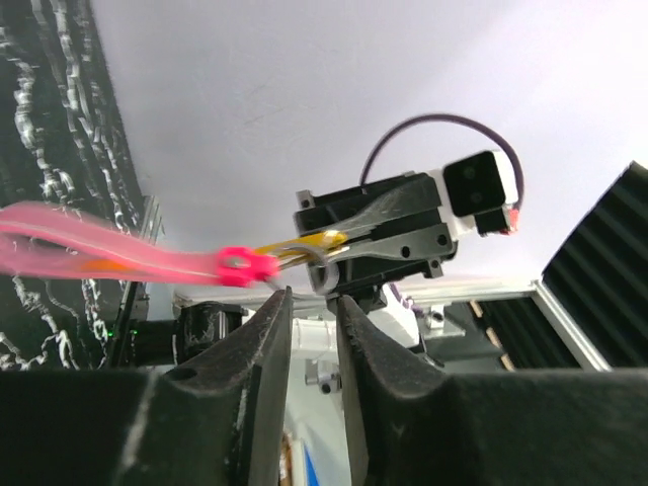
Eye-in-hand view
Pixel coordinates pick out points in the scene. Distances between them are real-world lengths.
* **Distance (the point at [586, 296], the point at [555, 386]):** 261.6 centimeters
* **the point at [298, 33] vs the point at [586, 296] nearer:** the point at [298, 33]
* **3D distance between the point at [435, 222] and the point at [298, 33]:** 41.0 centimeters
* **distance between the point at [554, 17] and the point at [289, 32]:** 39.8 centimeters
